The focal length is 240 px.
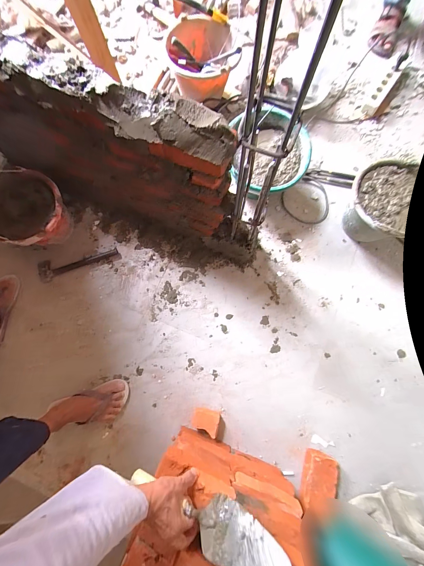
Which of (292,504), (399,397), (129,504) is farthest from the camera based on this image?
(399,397)

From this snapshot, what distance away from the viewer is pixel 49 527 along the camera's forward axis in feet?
0.926

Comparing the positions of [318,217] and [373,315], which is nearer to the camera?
[373,315]

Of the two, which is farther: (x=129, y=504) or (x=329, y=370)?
(x=329, y=370)

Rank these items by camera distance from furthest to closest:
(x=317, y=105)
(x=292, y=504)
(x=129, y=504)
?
(x=317, y=105)
(x=292, y=504)
(x=129, y=504)

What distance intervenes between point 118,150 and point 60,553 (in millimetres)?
638

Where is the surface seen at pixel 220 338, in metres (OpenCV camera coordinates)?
(0.028, 0.182, 0.785)

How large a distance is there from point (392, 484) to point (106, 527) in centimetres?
75.5

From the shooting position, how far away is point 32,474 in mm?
714

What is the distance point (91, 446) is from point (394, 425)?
918 mm

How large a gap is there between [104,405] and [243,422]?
42.2 cm

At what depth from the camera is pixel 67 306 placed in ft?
2.651

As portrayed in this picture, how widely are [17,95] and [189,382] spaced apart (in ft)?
2.714

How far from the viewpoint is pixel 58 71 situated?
0.422 m

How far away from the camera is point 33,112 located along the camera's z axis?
529 millimetres

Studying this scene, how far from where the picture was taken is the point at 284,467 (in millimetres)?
694

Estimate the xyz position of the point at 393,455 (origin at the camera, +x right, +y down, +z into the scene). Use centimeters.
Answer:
(52.0, 49.5, 68.5)

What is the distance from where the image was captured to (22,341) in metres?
0.788

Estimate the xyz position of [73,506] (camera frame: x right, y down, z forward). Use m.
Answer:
(-0.186, 0.301, 0.320)

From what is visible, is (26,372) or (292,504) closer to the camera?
(292,504)

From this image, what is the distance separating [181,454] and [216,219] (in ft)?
1.910

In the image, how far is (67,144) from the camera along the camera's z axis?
1.897 feet

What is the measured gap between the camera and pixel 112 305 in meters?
0.811
